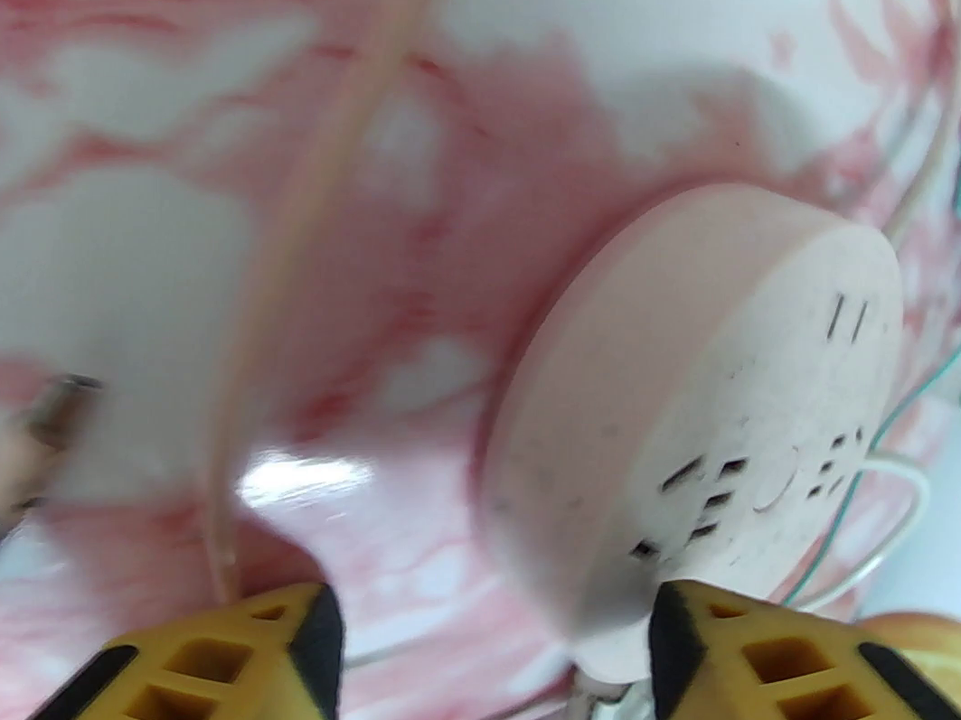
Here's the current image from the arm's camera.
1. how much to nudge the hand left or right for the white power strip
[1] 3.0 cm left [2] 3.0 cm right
[2]
